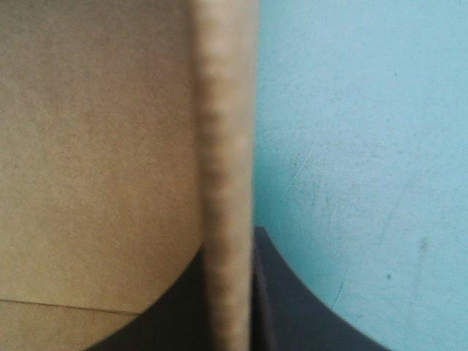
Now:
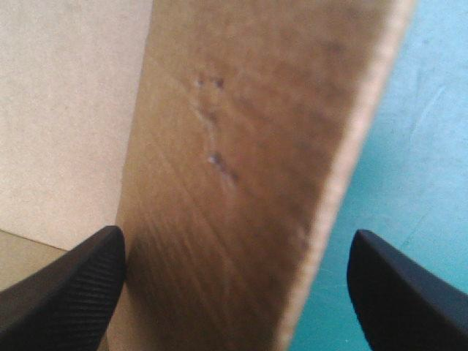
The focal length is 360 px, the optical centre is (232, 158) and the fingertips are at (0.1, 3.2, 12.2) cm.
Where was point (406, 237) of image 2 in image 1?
[342, 279]
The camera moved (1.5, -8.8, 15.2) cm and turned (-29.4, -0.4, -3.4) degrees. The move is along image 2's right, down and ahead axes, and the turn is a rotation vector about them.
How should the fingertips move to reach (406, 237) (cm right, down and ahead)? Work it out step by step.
Same point in image 1: (342, 279)
Lens distortion: small
With the camera's turn undone = (342, 279) rotated by (29.4, 0.4, 3.4) degrees = (339, 96)
Shift in y = 96 - 237 = -141 px
Pixels from centre = 96 - 158 = -62 px
Depth = (focal length * move down - pixels from centre * move ahead) / shift = (360 * (-8.8) - (-62) * 15.2) / (-141) = (-3168 - (-942.4)) / (-141) = -2225.6 / (-141) = 15.8 cm
Right of the camera ~ 7.5 cm
Down from the camera ~ 3.4 cm
Offset = (right, down, depth) - fingertips = (7.5, 3.4, 15.8) - (0.1, 3.2, 12.2) = (7.4, 0.2, 3.6) cm
Between the fingers? no
